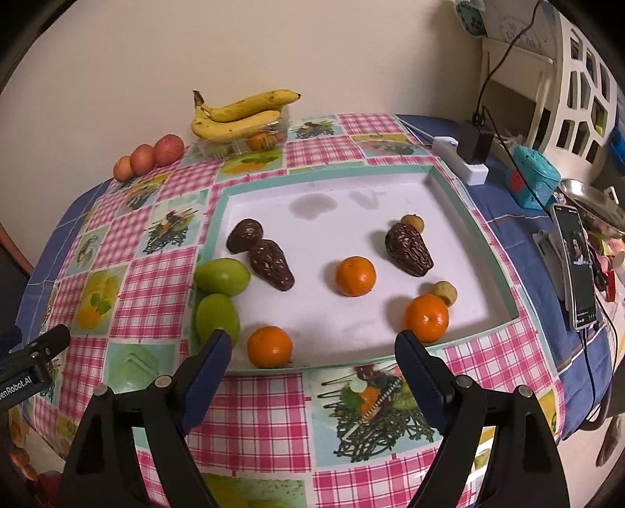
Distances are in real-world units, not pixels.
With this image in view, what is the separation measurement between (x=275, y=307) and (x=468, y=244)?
221 mm

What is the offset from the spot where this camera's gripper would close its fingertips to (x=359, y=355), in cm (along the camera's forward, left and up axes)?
(5.6, -3.9, -3.5)

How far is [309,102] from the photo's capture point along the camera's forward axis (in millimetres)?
457

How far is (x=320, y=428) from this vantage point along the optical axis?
153 mm

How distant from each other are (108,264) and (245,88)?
0.457 m

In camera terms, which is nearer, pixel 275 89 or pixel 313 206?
pixel 313 206

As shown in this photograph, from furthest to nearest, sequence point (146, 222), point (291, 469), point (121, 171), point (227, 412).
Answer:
1. point (121, 171)
2. point (146, 222)
3. point (227, 412)
4. point (291, 469)

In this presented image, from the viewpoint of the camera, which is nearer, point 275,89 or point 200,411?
point 200,411

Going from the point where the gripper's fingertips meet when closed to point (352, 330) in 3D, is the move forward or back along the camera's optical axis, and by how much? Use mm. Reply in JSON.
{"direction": "forward", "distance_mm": 68}

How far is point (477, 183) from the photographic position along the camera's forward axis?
0.983 feet

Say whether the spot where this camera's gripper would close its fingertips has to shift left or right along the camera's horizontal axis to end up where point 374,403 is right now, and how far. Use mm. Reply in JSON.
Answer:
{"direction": "right", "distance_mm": 48}

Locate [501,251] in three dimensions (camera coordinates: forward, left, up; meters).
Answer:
(0.226, -0.234, 0.021)

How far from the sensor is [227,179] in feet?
1.135

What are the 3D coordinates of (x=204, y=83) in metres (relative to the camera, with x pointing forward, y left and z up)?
(0.384, 0.244, 0.424)

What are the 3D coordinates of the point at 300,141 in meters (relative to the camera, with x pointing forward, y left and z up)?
(0.414, 0.021, 0.244)

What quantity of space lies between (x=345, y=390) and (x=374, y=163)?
0.307 metres

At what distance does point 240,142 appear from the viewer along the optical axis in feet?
1.256

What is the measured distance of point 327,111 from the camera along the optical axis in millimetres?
477

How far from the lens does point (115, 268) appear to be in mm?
279

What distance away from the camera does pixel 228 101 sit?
43.2 cm

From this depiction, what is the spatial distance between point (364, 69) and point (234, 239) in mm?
489

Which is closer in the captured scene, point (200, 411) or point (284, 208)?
point (200, 411)

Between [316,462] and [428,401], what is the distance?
4.80 inches

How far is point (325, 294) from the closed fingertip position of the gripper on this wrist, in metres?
0.092

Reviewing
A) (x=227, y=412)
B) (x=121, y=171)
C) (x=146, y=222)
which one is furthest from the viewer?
(x=121, y=171)

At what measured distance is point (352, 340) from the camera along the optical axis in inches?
7.57

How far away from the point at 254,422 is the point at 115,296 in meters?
0.256
